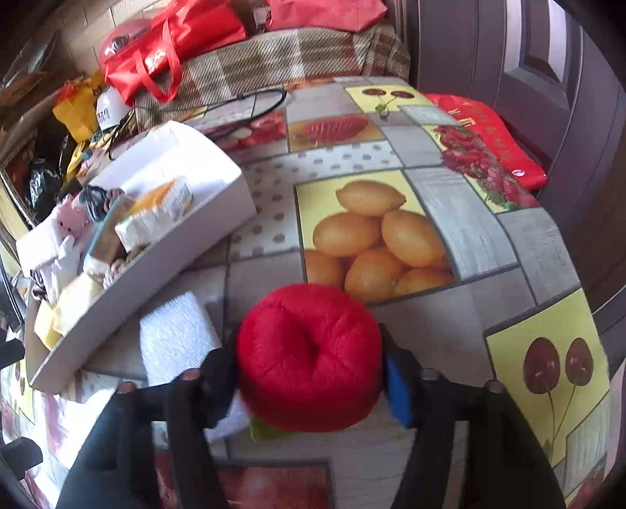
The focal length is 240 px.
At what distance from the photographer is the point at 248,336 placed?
9.0 centimetres

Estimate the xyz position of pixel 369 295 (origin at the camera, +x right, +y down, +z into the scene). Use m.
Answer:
(0.036, 0.018, 0.142)

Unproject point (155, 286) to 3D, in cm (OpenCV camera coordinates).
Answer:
(-11.6, 1.6, 15.4)

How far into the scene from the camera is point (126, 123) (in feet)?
1.670

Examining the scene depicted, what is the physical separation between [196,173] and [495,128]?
23.94 inches

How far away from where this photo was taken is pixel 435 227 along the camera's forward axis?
15.8cm

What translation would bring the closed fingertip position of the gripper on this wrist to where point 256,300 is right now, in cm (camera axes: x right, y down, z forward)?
(-3.6, -1.4, 2.2)

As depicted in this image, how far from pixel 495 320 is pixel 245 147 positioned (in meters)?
0.296

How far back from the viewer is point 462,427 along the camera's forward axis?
89mm

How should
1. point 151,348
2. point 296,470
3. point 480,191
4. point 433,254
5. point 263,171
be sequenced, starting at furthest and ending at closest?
1. point 263,171
2. point 480,191
3. point 433,254
4. point 151,348
5. point 296,470

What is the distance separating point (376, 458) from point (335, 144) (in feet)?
0.872

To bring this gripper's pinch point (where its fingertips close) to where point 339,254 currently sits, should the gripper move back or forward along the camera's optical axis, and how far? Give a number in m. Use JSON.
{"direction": "forward", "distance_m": 0.031}

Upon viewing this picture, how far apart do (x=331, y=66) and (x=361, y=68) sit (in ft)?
0.225

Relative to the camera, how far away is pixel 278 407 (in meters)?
0.078

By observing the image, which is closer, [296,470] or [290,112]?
[296,470]

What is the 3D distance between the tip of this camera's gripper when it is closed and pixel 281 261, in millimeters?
57

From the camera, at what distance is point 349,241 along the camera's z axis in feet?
0.540

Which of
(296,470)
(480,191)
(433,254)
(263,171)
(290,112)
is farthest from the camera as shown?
(290,112)

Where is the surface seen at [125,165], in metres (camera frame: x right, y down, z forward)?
(-0.272, -0.148, 0.256)

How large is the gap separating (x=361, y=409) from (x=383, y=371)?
0.019 meters

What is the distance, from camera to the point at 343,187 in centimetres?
19.4

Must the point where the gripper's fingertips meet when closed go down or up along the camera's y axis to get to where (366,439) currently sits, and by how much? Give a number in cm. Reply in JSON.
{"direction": "down", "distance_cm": 5.3}

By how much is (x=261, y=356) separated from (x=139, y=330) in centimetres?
13.0

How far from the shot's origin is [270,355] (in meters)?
0.083

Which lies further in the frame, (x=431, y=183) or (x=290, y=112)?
(x=290, y=112)

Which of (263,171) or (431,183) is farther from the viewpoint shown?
(263,171)

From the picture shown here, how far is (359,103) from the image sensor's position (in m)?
0.288
